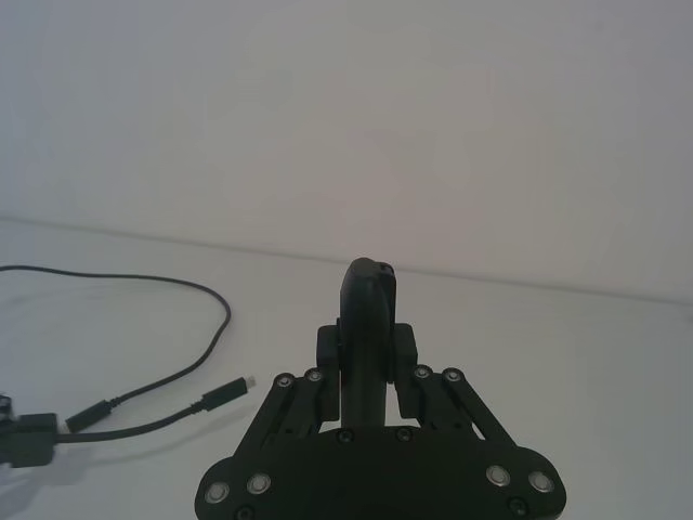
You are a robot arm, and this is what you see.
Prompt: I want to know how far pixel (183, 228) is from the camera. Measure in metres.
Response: 0.591m

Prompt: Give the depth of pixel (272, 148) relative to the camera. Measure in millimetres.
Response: 513mm

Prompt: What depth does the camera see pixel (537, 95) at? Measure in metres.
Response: 0.416m

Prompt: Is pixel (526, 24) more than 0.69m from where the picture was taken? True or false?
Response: false

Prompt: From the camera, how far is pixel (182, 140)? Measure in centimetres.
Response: 53.8cm

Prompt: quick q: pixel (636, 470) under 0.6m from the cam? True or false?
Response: true

